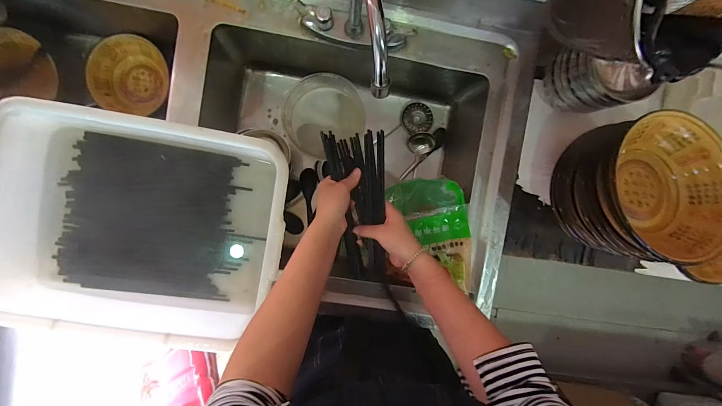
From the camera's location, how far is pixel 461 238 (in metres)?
0.528

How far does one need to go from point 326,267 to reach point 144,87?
60.2cm

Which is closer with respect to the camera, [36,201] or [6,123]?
[6,123]

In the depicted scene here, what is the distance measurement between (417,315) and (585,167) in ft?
1.176

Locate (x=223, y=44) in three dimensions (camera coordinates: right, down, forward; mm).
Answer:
(-250, -290, 554)

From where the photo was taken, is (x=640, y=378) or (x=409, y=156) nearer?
(x=409, y=156)

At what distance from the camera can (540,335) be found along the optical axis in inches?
53.57

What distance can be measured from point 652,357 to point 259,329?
78.05 inches

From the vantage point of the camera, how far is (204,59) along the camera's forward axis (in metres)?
0.513

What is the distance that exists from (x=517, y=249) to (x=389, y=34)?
439 mm

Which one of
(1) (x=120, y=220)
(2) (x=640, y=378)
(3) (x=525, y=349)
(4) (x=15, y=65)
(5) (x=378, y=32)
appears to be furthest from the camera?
(2) (x=640, y=378)

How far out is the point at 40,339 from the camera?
52.27 inches

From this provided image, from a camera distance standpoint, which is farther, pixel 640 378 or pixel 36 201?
pixel 640 378

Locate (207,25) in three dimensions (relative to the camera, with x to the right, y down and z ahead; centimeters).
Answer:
(-25.8, -29.8, 50.9)

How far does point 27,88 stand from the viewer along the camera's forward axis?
59.8 centimetres

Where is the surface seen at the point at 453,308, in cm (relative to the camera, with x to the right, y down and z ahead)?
(12.2, 13.9, 40.2)

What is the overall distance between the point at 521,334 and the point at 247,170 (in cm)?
138.0

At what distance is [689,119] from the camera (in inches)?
16.47

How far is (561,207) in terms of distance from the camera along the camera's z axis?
19.02 inches

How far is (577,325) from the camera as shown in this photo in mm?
1363

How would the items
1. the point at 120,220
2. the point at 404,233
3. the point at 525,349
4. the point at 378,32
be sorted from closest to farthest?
the point at 378,32, the point at 525,349, the point at 404,233, the point at 120,220

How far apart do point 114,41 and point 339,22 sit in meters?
0.492

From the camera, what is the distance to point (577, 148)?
471mm
